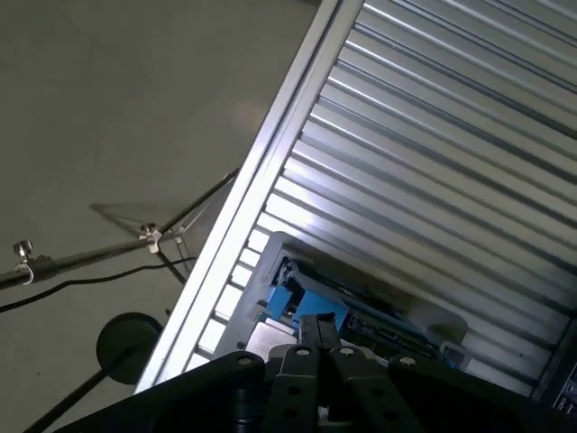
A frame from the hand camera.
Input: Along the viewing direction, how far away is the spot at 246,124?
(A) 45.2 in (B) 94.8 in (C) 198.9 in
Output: A
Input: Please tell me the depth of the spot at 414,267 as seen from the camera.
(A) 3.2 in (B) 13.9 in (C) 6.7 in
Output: B
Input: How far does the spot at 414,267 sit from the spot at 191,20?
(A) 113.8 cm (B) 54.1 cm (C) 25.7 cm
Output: A
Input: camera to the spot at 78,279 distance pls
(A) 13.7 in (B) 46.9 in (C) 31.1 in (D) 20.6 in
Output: B
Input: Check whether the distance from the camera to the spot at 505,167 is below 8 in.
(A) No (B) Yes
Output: A
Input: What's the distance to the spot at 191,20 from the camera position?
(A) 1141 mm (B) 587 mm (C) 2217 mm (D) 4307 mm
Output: A
